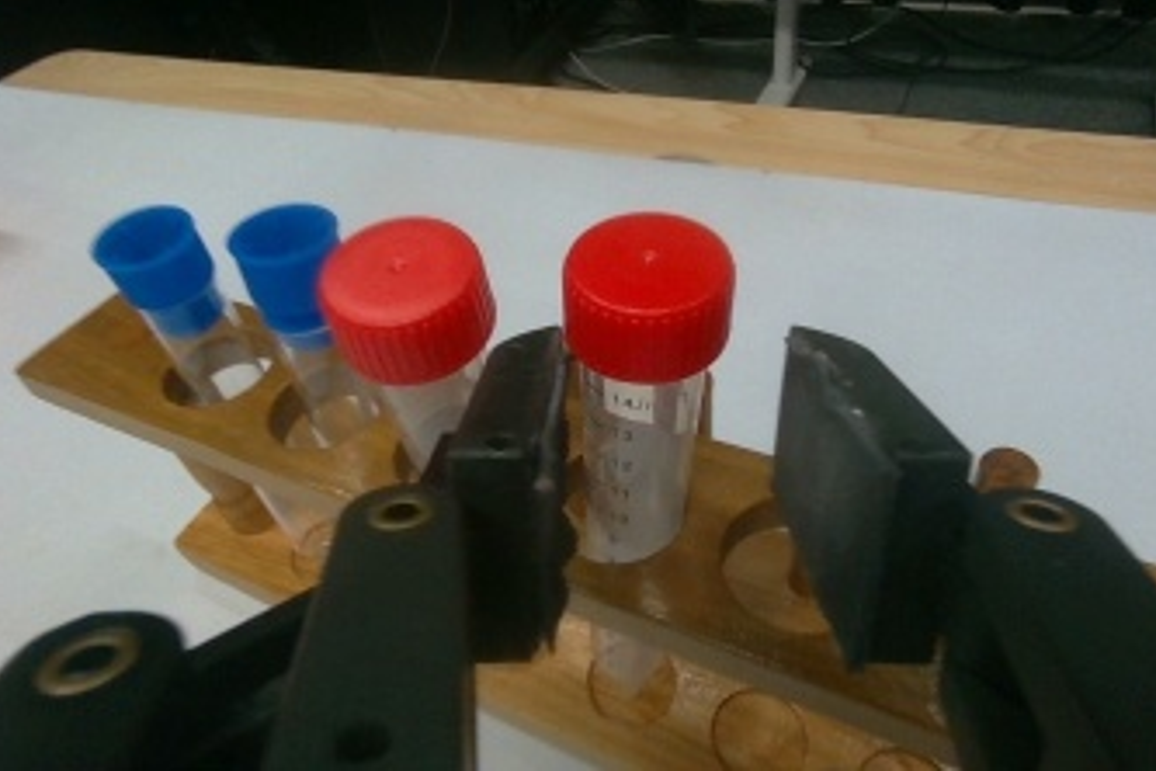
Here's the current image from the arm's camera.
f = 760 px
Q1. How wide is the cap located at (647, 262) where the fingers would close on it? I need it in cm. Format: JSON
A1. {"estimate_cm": 1.8}

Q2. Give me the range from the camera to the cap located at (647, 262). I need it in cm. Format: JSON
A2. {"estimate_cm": 8.0}

